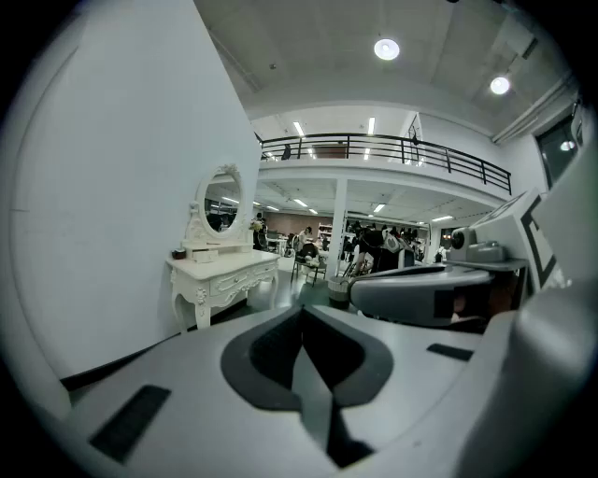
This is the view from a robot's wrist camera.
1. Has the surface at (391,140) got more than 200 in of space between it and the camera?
no
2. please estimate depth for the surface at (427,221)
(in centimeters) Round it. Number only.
395
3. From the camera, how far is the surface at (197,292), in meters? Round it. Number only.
0.65
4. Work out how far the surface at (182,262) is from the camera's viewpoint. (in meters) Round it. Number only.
0.77
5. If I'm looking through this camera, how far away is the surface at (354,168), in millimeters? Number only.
2952
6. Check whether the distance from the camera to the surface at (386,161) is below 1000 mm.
no
